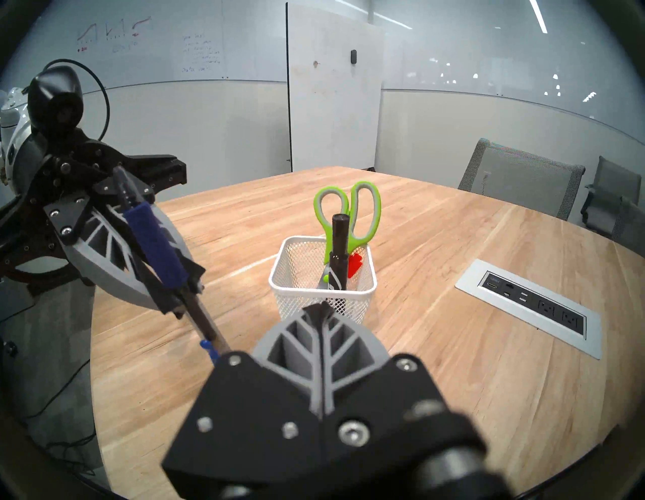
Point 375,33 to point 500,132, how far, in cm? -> 155.6 centimetres
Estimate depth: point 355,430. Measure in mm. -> 52 millimetres
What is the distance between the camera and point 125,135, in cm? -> 143.2 centimetres
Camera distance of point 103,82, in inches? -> 47.2 inches
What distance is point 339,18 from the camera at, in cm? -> 186.4 centimetres
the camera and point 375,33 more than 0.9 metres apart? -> yes
